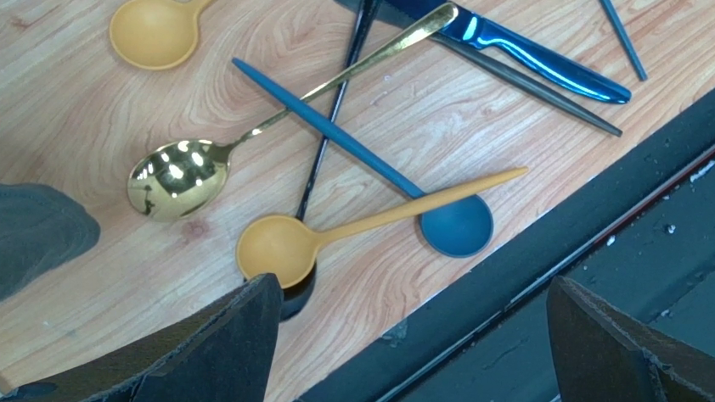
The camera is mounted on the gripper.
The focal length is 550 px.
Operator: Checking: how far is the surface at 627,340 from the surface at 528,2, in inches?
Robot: 11.5 in
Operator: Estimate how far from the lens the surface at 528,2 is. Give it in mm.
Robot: 336 mm
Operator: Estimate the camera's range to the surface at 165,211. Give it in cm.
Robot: 30.3 cm
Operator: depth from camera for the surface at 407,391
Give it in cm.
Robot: 33.9 cm
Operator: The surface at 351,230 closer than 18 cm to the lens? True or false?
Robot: false
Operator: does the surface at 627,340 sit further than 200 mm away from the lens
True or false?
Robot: false
